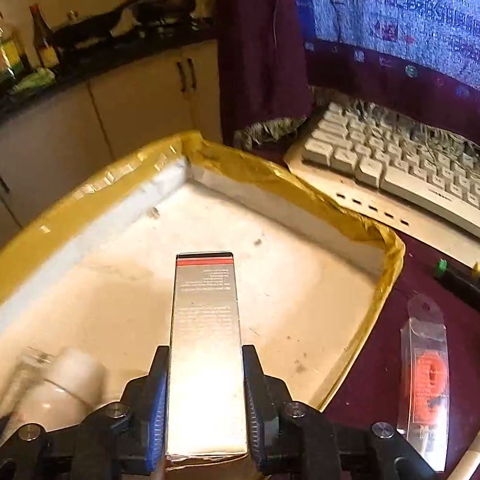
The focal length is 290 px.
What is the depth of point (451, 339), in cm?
13.6
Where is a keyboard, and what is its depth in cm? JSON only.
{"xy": [419, 175], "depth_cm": 19.3}
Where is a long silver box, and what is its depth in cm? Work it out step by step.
Pixel: (207, 347)
Endpoints: (169, 360), (242, 356)
Size in the image = sqrt((242 - 169)^2 + (360 - 356)^2) = 73 px
Actual size ≈ 2.5 cm
Distance = focal length * actual size / size in the image = 290 * 2.5 / 73 = 9.9 cm
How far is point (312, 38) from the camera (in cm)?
22.1
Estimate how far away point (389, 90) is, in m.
0.197
